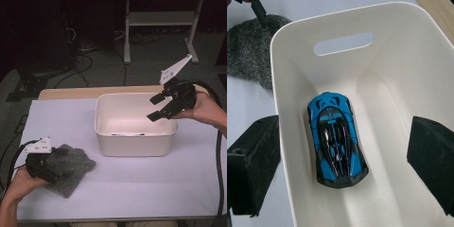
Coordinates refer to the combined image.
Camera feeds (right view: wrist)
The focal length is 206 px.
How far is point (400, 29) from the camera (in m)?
0.265
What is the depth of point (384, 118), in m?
0.332
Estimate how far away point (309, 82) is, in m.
0.331
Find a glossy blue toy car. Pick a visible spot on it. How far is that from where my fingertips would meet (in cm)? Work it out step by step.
Where the fingertips would meet: pixel (340, 125), depth: about 11.2 cm
Glossy blue toy car: pixel (337, 139), depth: about 28.7 cm
Forward = object depth - fingertip depth = 28.7 - 11.2 = 17.5 cm
Right of the fingertips: about 0.9 cm
Down from the fingertips: about 3.0 cm
Total distance = sqrt(forward^2 + right^2 + down^2) = sqrt(17.5^2 + 0.9^2 + 3.0^2) = 17.8 cm
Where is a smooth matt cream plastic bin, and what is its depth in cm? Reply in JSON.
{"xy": [426, 62], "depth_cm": 25.5}
